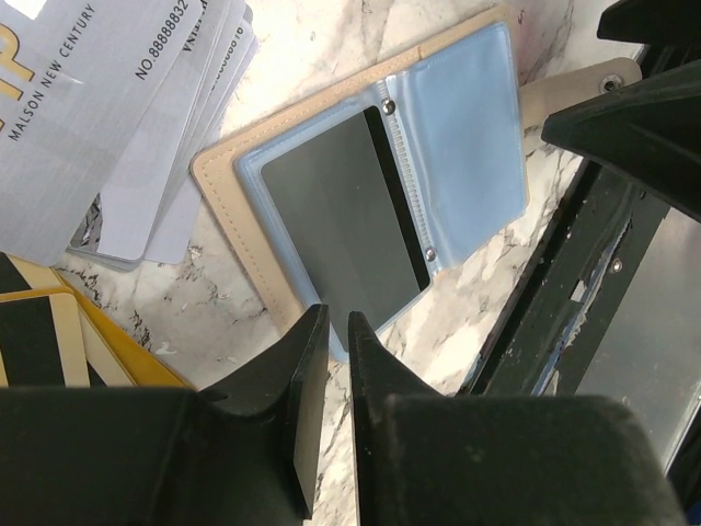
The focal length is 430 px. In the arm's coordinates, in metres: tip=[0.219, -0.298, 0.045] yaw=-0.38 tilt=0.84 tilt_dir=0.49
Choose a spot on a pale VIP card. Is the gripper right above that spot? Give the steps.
Pale VIP card: at (83, 65)
Spot straight below the gripper: (296, 300)
Error right in the image ≈ -0.063 m
Error up in the image ≈ 0.078 m
Image right, in the arm's axes = (cos(yaw), sin(yaw)) = (cos(-0.38), sin(-0.38)) = (0.929, -0.371)
Image up, in the arm's axes = (-sin(yaw), cos(yaw)) = (0.371, 0.929)
Move = error right × image right + error up × image up = -0.063 × (0.929, -0.371) + 0.078 × (0.371, 0.929) = (-0.030, 0.096) m
Goal = tip + move = (0.219, -0.298) + (-0.030, 0.096) = (0.189, -0.202) m
Distance to move = √((-0.030)² + 0.096²) = 0.101 m
Lined up (within 0.02 m)? 0.101 ≥ 0.02, so no
